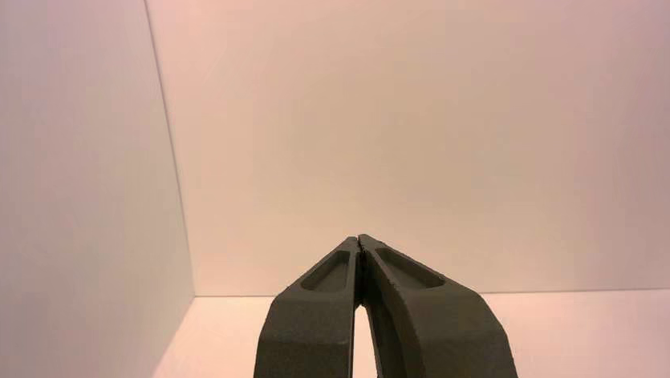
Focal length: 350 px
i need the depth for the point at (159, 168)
54.2 cm
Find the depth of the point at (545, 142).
57.6 cm
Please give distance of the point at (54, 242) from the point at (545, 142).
68.7 cm
